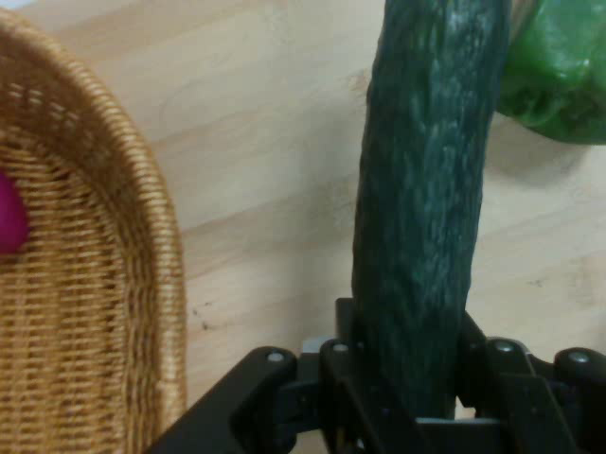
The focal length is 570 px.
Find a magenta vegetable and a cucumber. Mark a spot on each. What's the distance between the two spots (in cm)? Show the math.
Magenta vegetable: at (13, 217), depth: about 25.8 cm
Cucumber: at (442, 47), depth: about 13.7 cm
Gap in the image plane: about 16.6 cm
Depth gap = 25.8 - 13.7 = 12.1 cm
Distance = sqrt(gap in the image plane^2 + depth gap^2) = sqrt(16.6^2 + 12.1^2) = 20.5 cm
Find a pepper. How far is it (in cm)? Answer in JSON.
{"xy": [554, 78], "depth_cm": 22.6}
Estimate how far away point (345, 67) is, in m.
0.285
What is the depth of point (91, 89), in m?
0.213
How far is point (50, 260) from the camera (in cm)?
28.1
